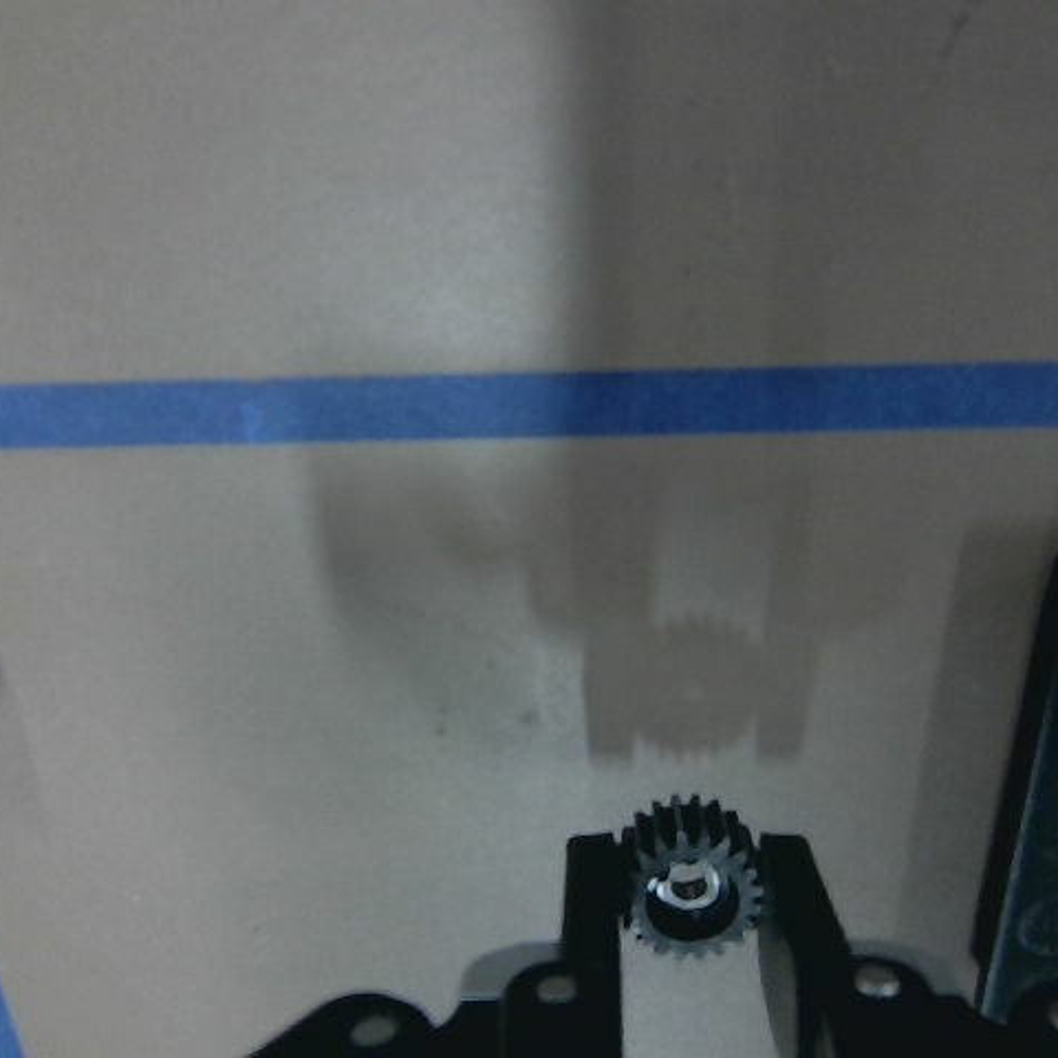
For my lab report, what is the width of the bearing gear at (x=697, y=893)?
About 0.7 inches, judging by the image.

